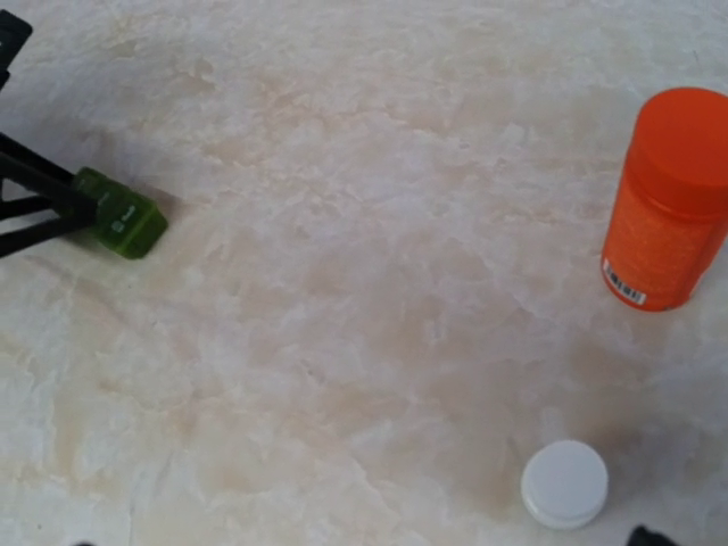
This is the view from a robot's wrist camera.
A straight line from point (259, 331) to the small white-capped bottle seen at (564, 485) would be 19 cm long.
Of point (160, 165) and the small white-capped bottle seen at (564, 485), the more distant from the viewpoint is point (160, 165).
Point (155, 478) lies at roughly 29 cm from the camera.
Point (31, 278) has a depth from the camera of 39 cm.
In the real scene, point (407, 308) and point (412, 197) are separated by 7 cm, point to point.
